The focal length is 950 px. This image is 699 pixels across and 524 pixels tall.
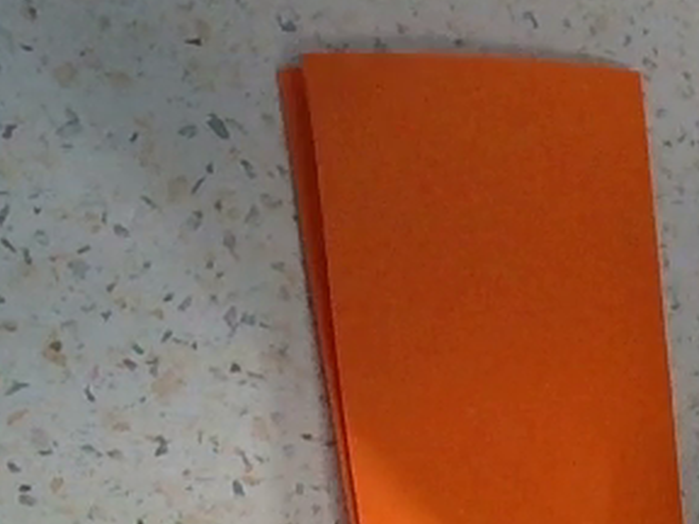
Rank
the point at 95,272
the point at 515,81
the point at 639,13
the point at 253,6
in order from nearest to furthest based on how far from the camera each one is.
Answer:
the point at 95,272
the point at 253,6
the point at 515,81
the point at 639,13

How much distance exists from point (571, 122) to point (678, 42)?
48mm

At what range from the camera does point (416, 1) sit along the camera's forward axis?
21.2cm

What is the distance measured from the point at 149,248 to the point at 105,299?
12 millimetres

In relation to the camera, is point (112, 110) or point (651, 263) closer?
point (112, 110)

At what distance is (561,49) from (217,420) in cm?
12.3

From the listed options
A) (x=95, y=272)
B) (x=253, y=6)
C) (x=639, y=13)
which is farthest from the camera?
(x=639, y=13)

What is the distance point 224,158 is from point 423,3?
0.060m

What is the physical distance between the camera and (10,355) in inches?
6.50

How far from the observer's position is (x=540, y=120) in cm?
22.4

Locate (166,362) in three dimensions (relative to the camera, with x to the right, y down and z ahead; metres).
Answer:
(-0.033, 0.019, 0.177)

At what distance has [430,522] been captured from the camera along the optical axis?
19.8 cm

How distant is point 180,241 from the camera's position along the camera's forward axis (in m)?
0.181

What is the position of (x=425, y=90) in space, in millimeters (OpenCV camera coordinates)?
(17, -37, 210)

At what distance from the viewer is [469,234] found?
0.693ft

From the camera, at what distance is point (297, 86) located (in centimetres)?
19.6

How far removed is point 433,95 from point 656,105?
7.1 centimetres

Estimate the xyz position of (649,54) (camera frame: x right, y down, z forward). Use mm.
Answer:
(78, -54, 246)

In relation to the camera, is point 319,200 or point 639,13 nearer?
point 319,200

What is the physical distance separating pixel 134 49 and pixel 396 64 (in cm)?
5.5

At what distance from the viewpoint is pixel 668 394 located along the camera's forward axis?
0.781ft

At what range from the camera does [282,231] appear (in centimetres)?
19.2

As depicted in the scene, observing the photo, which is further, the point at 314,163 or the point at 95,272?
the point at 314,163
